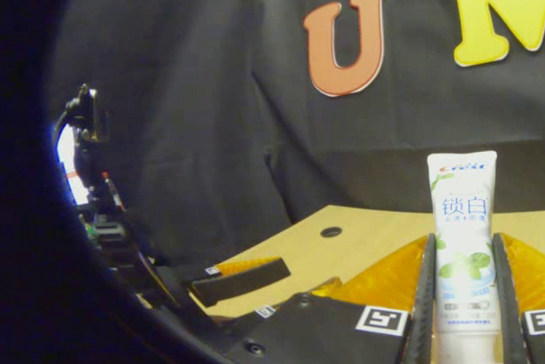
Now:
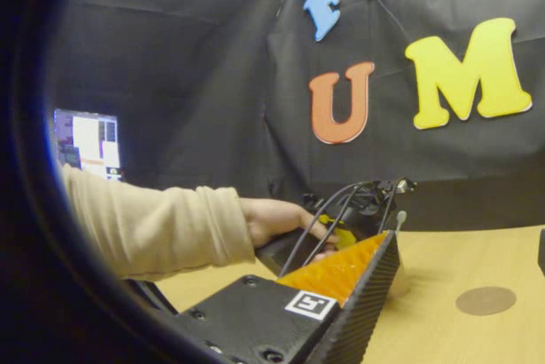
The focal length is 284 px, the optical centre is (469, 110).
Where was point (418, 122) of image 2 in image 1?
[461, 57]
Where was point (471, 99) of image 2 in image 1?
[543, 21]
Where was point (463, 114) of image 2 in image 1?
[531, 42]
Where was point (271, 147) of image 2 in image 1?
[263, 109]
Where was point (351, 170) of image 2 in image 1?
[366, 133]
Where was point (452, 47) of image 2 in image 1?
out of view
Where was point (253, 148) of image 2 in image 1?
[242, 113]
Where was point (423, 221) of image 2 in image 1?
hidden
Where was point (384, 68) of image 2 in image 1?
out of view
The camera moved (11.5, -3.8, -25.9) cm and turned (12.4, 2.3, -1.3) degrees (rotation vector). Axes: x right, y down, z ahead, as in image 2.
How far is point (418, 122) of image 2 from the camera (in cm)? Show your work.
In image 1: (461, 57)
Lens distortion: too large to triangulate
Estimated depth ≈ 79.9 cm
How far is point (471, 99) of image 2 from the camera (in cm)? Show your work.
In image 1: (543, 21)
Lens distortion: too large to triangulate
Estimated depth ≈ 76.6 cm
